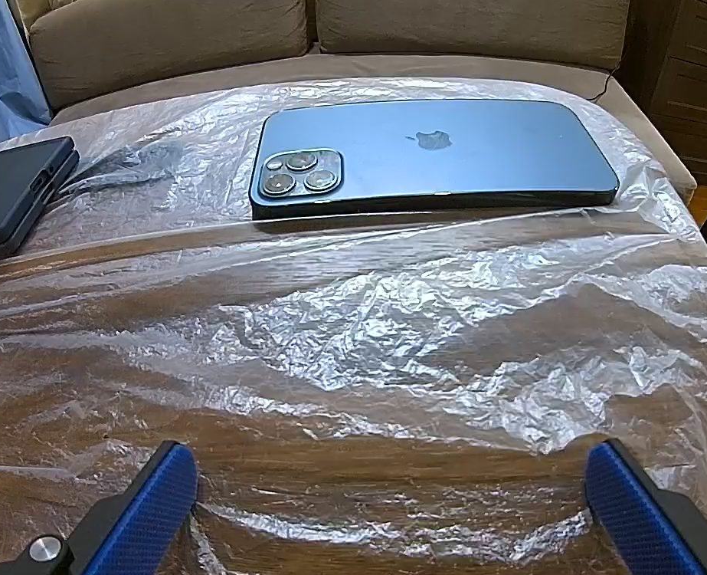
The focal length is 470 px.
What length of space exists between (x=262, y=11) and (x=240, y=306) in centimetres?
127.1

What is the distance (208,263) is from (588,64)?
1.401 m

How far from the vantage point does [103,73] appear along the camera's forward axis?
3.946 ft

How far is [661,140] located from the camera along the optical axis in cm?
95.8

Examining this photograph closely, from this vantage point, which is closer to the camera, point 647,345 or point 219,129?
point 647,345

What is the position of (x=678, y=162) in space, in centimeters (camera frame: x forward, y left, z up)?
(91.1, -77.2, 32.0)

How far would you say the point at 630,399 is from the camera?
0.356ft

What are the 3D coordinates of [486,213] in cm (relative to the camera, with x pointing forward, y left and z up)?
(15.5, -4.5, 2.6)

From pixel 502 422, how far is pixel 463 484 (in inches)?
0.75

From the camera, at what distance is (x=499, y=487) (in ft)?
0.324

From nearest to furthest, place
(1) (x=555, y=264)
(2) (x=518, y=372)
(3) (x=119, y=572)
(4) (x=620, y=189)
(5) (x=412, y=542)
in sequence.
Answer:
(3) (x=119, y=572) → (5) (x=412, y=542) → (2) (x=518, y=372) → (1) (x=555, y=264) → (4) (x=620, y=189)

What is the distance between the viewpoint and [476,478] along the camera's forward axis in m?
0.101

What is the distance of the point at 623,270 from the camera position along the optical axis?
5.32 inches

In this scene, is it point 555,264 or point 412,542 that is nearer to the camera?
point 412,542

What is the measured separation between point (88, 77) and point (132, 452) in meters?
1.521

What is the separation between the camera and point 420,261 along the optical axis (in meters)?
0.142

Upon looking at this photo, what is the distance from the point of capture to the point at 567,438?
10.4cm

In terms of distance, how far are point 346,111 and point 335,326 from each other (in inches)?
4.20

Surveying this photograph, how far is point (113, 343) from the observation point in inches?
5.23

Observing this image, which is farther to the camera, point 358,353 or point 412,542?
point 358,353

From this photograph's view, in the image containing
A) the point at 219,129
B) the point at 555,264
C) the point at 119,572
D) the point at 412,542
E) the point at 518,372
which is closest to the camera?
the point at 119,572

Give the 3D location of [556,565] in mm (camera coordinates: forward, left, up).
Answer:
(85, -45, -62)

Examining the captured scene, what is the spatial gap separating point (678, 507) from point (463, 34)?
4.336 ft
